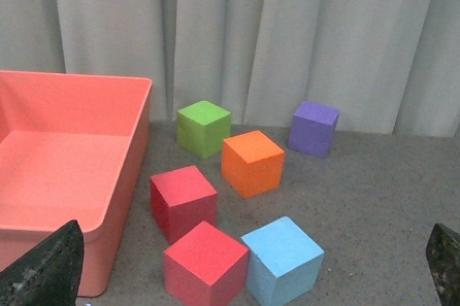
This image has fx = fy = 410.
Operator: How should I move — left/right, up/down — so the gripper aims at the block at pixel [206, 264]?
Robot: Left 0.7 in, then down 8.2 in.
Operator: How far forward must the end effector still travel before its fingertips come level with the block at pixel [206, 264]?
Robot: 8.1 in.
